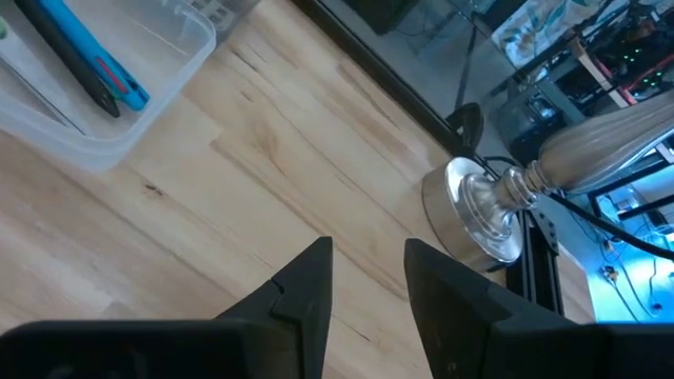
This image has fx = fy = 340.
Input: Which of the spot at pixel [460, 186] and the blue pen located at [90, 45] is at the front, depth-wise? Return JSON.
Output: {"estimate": "blue pen located at [90, 45]"}
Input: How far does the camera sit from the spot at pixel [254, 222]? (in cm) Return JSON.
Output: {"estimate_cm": 23.2}
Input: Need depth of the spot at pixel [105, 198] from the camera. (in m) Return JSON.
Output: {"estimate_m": 0.184}
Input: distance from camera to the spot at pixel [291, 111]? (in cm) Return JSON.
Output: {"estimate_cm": 30.9}
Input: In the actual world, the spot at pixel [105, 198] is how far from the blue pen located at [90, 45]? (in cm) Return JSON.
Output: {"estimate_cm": 9.5}
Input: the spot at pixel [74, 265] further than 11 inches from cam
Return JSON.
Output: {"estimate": false}
